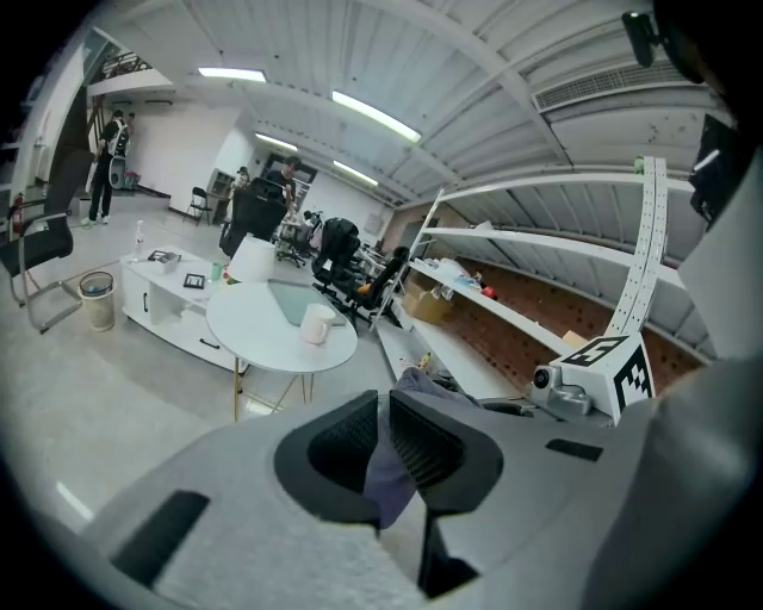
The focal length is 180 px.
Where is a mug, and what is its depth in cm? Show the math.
Position in the image: (316, 323)
Opposite edges: (310, 342), (322, 306)
Span in the image = √((322 - 310)² + (342 - 306)²) = 38 px
Physical span ≈ 10.6 cm
Depth = focal length × physical span / span in the image = 180 × 10.6 / 38 = 50.2 cm
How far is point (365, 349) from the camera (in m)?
1.874
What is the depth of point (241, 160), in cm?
309.2
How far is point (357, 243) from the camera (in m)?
2.107
